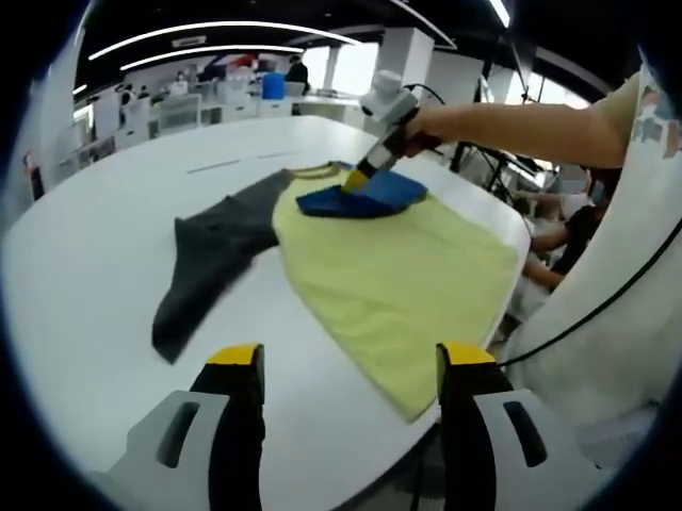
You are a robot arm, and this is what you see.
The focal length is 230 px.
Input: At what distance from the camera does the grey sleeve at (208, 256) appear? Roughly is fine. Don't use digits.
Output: Twenty-one centimetres.
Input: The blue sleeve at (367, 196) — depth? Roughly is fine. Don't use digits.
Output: Thirty-seven centimetres.
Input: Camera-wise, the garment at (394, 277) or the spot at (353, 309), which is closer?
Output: The spot at (353, 309).
